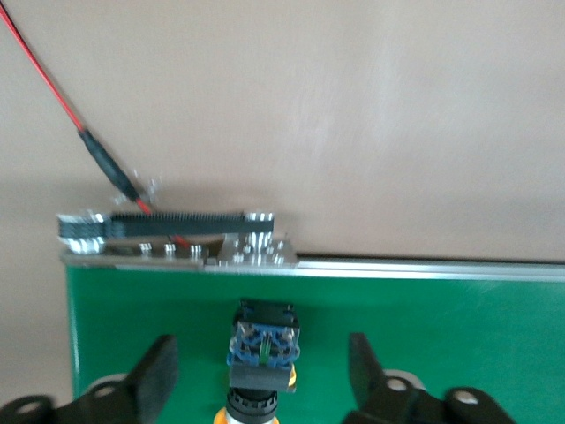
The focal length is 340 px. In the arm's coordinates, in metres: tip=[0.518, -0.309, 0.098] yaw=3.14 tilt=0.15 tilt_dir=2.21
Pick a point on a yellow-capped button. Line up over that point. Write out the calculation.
Yellow-capped button: at (263, 349)
Where the gripper would land: (263, 331)
Gap right in the image ≈ -0.001 m
Gap up in the image ≈ -0.008 m
Image right, in the arm's axes = (cos(yaw), sin(yaw)) = (cos(3.14), sin(3.14)) = (-1.000, 0.002)
Image up, in the arm's axes = (-sin(yaw), cos(yaw)) = (-0.002, -1.000)
Move = gap right × image right + gap up × image up = -0.001 × (-1.000, 0.002) + (-0.008) × (-0.002, -1.000) = (0.001, 0.008) m
Goal = tip + move = (0.518, -0.309) + (0.001, 0.008) = (0.519, -0.301) m
Distance to move = √(0.001² + 0.008²) = 0.008 m
Lined up to begin with (within 0.02 m)? 0.008 < 0.02, so yes
